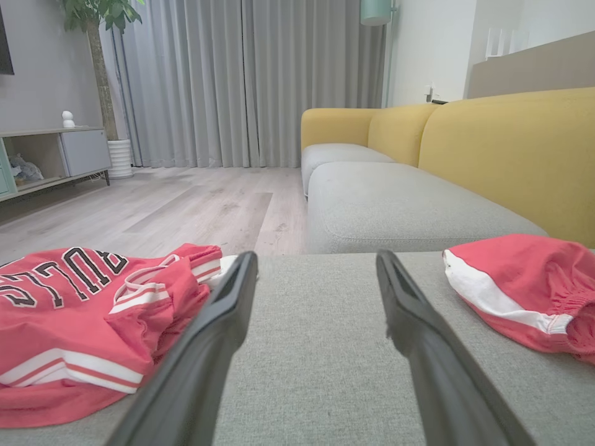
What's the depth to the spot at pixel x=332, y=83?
350.2 centimeters
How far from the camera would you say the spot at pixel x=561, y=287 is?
26.1 centimeters
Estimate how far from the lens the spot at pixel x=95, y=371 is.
20.8 centimeters
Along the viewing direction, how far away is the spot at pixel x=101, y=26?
299.0 centimeters
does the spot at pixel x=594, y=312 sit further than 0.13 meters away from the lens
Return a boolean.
True
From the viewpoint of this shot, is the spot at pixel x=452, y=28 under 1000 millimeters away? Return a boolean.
False
